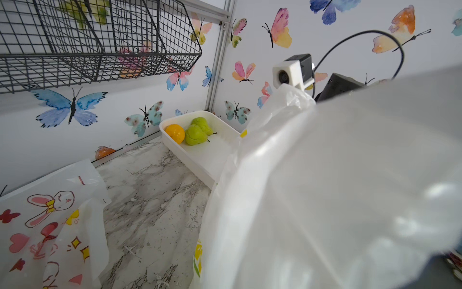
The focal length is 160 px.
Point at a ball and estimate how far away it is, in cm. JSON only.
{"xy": [175, 133], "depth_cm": 54.3}
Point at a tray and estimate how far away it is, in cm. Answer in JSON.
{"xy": [207, 153], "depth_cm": 61.0}
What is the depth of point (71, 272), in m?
0.245
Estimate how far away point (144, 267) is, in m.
0.321
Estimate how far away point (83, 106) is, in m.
0.389
